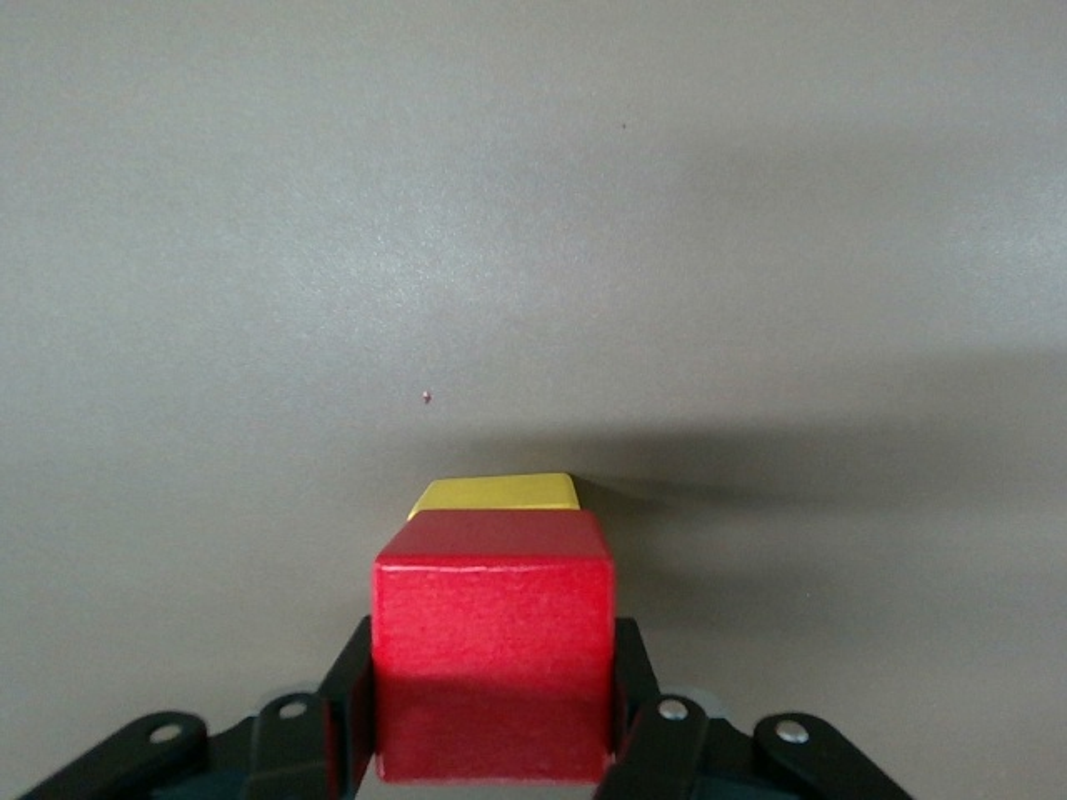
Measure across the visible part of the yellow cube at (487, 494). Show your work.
True size ≈ 4.8 cm
Endpoints: (419, 499), (574, 490)
Size in pixels = √((574 - 419)² + (499 - 490)²) = 155 px
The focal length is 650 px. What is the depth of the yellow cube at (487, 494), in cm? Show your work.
Depth = focal length × true size / size in pixels = 650 × 4.8 / 155 = 20.1 cm
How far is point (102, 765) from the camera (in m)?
0.097
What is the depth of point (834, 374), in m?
0.224
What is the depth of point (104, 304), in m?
0.218
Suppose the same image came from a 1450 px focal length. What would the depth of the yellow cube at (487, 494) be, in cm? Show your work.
Depth = focal length × true size / size in pixels = 1450 × 4.8 / 155 = 44.9 cm
